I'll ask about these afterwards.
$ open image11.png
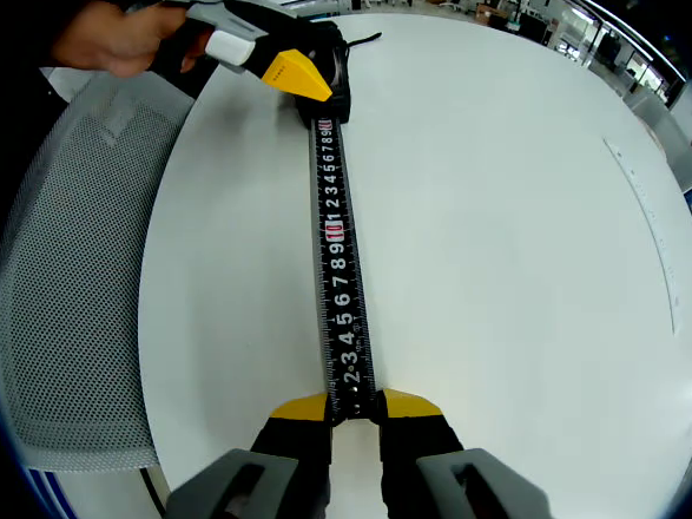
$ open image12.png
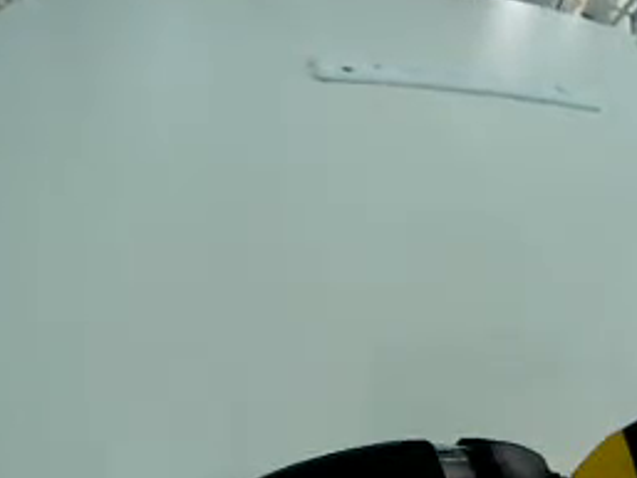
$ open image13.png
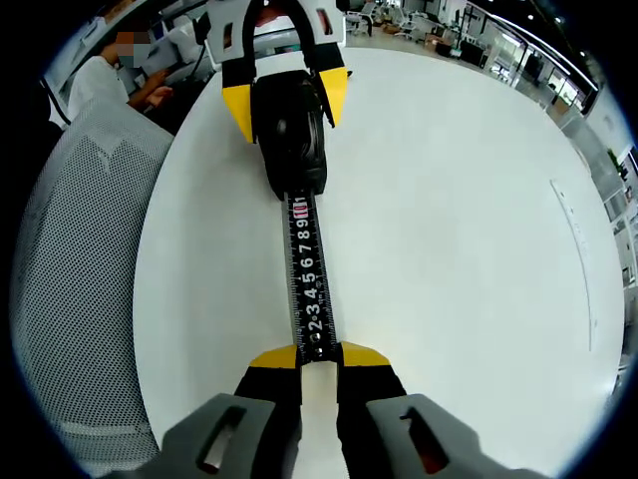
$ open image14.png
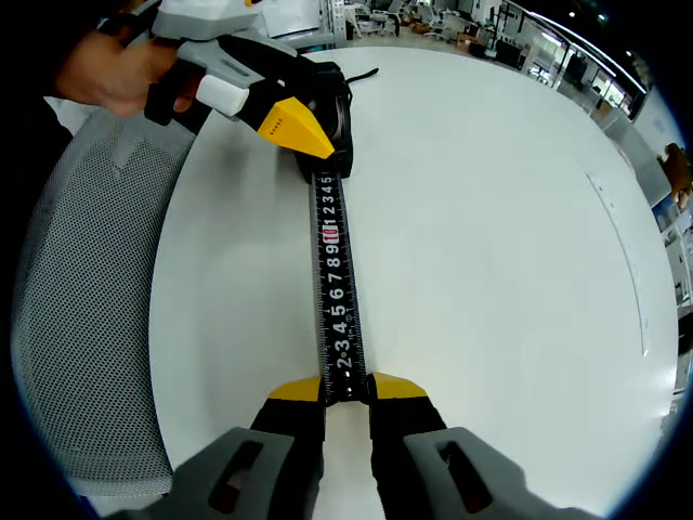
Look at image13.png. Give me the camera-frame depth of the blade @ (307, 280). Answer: 5.1 inches.
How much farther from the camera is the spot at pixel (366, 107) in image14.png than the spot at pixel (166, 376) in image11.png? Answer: 3.4 inches.
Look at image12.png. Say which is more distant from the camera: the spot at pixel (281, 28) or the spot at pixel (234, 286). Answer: The spot at pixel (281, 28).
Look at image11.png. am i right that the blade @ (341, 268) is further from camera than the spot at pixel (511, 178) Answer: No.
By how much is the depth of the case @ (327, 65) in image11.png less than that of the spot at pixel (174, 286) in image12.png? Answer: 3.1 inches.
